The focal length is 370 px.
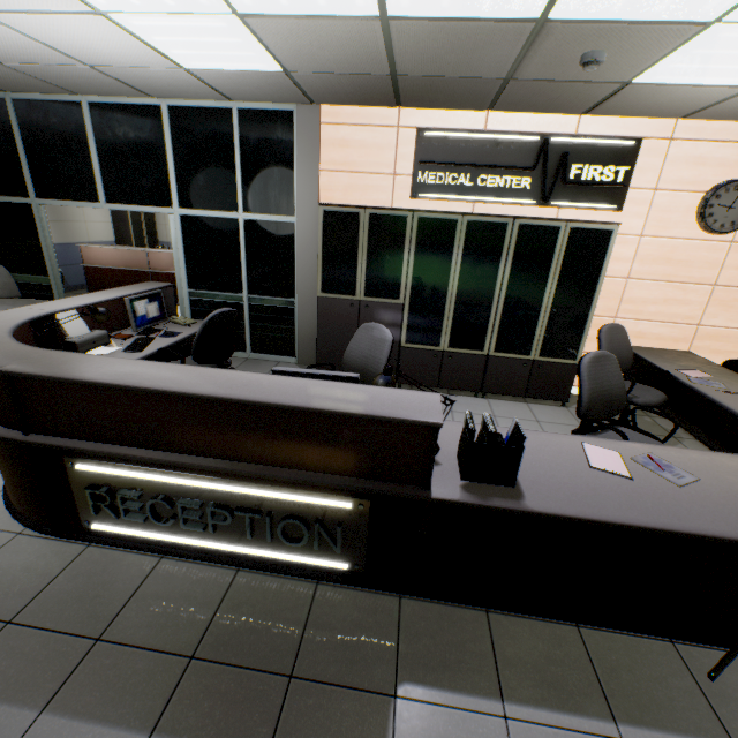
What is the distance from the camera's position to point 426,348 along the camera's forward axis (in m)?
4.70

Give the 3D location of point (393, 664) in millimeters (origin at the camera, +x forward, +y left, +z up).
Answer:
(1841, -124, -1476)

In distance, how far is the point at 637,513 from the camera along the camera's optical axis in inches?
72.5

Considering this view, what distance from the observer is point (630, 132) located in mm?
4074

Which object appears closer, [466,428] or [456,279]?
[466,428]

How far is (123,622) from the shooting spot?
195 cm

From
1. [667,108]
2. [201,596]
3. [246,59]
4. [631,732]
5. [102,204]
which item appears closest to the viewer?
[631,732]

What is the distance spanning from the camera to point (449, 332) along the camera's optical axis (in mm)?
4566

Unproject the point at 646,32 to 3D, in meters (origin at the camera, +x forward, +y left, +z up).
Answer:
(2.37, -1.78, 2.16)

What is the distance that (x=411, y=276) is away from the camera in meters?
4.38

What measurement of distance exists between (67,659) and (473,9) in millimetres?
4178

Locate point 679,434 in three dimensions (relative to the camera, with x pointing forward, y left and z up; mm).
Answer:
(4285, -3609, -757)

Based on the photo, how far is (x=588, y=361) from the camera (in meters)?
2.88

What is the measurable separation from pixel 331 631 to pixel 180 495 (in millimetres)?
1132

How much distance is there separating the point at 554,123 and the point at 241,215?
392cm

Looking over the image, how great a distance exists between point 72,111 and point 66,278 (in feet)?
18.5

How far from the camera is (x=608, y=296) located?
4699 millimetres

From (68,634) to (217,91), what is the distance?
16.4ft

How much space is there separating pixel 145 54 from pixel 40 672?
176 inches

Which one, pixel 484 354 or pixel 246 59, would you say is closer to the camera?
pixel 246 59

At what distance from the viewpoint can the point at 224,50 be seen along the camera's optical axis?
305cm

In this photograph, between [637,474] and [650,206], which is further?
[650,206]

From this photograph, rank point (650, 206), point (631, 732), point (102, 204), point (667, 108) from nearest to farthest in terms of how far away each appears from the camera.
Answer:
point (631, 732) → point (667, 108) → point (650, 206) → point (102, 204)
